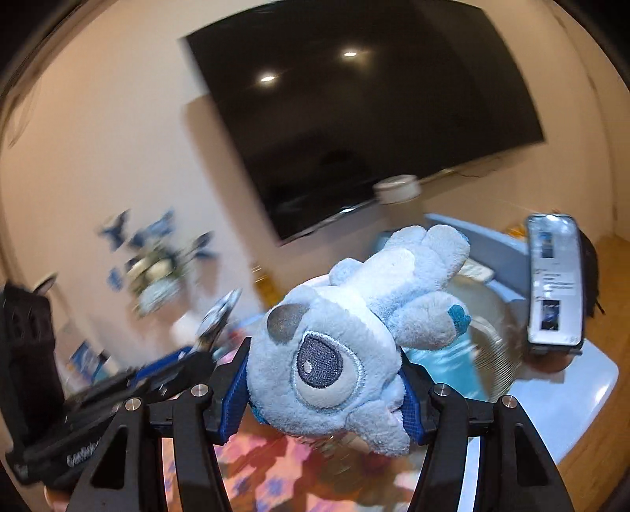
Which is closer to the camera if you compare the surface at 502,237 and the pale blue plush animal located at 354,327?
the pale blue plush animal located at 354,327
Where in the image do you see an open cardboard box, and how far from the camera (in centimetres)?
This image doesn't seem to have an open cardboard box in it.
